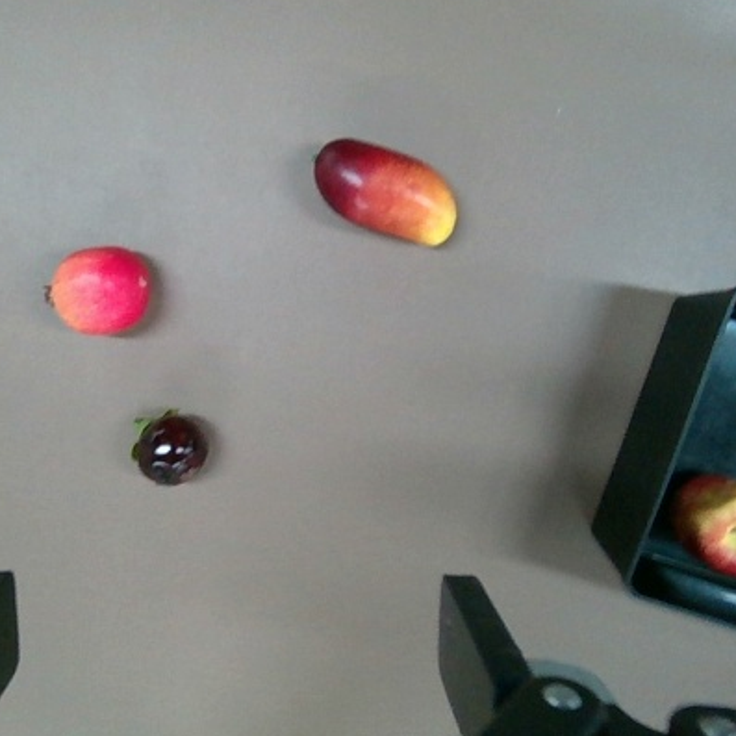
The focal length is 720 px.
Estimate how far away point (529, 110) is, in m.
0.59
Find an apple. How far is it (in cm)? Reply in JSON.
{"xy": [722, 518], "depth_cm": 54.8}
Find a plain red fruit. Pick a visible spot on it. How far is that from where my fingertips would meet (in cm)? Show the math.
Where the fingertips would meet: at (227, 611), depth ≈ 16.4 cm
Plain red fruit: at (101, 290), depth ≈ 56.4 cm
Forward = object depth − fingertip depth = 56.4 − 16.4 = 40.0 cm
Right of the fingertips ≈ -12.5 cm
Down from the fingertips ≈ -10.1 cm
Straight-line distance = √(forward² + right² + down²) = √(40.0² + (-12.5)² + (-10.1)²) = 43.1 cm
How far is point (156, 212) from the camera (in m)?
0.63
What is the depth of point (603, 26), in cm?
58.0
